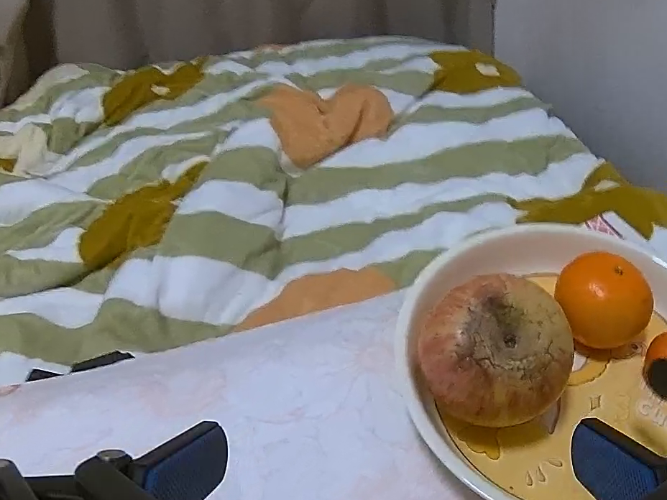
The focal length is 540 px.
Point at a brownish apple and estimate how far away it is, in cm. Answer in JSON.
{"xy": [493, 349], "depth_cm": 22.4}
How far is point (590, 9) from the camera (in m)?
0.872
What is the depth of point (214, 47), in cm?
116.6
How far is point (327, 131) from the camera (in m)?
0.785
